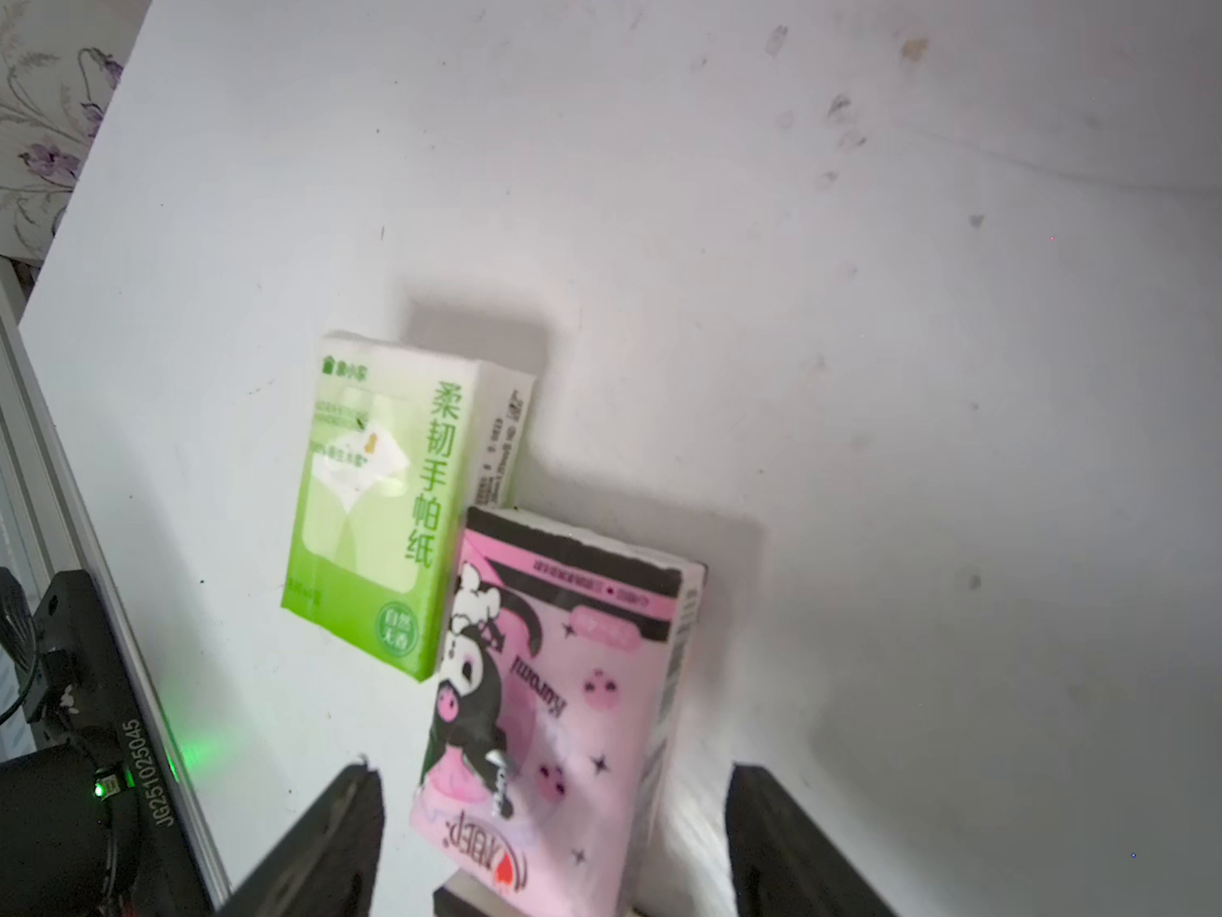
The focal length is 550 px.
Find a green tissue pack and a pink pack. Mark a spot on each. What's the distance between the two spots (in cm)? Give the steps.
Green tissue pack: pixel (417, 421), depth ≈ 12.4 cm
Pink pack: pixel (574, 607), depth ≈ 10.7 cm
Gap in the image plane ≈ 5.0 cm
Depth gap = 12.4 − 10.7 = 1.7 cm
Total distance = √(gap in the image plane² + depth gap²) = √(5.0² + 1.7²) = 5.3 cm
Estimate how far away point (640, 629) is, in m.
0.10
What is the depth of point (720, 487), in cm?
11.9
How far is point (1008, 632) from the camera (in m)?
0.10
